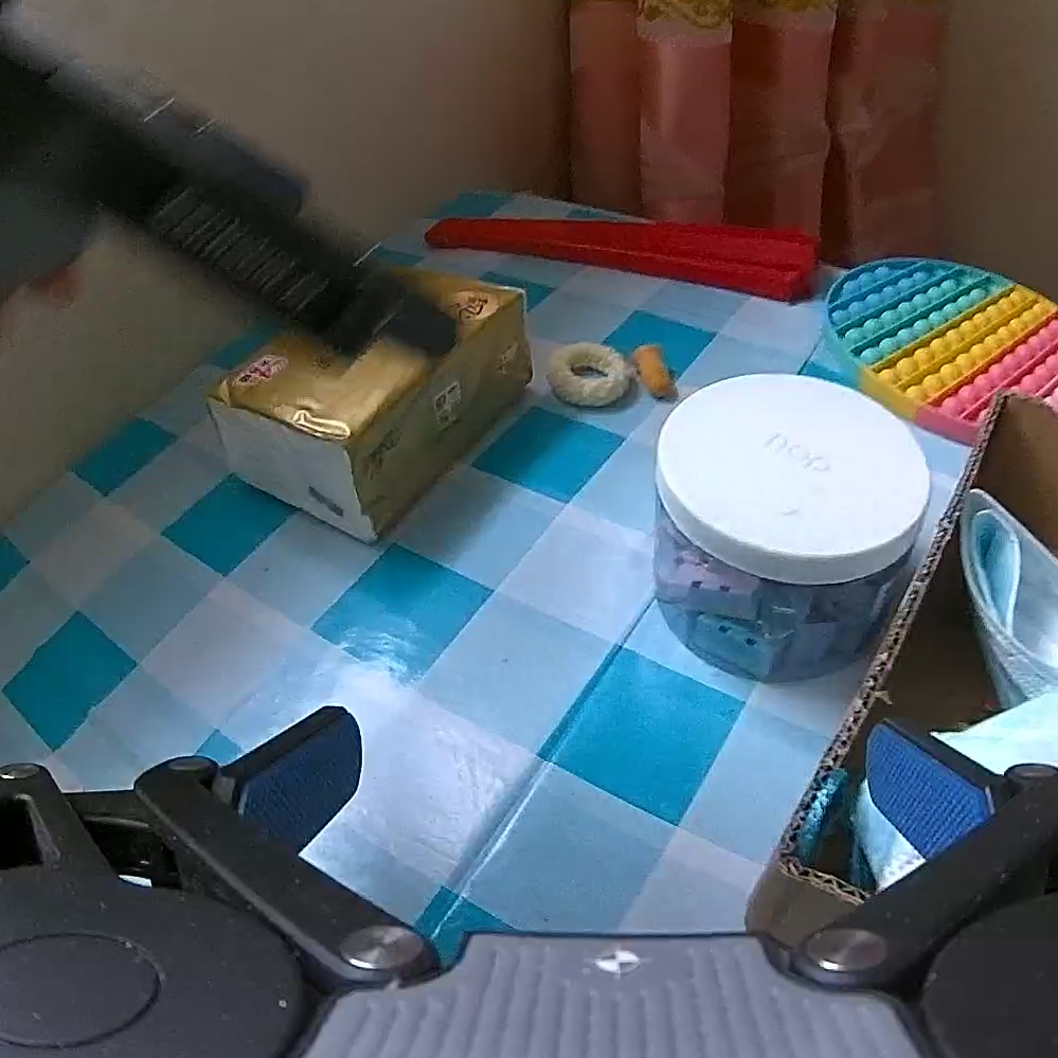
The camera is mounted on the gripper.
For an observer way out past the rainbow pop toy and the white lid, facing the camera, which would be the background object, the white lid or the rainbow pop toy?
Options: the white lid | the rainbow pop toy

the white lid

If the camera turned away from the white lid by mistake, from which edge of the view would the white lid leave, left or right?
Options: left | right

right

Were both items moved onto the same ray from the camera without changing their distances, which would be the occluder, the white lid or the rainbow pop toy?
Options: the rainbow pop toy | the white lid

the white lid

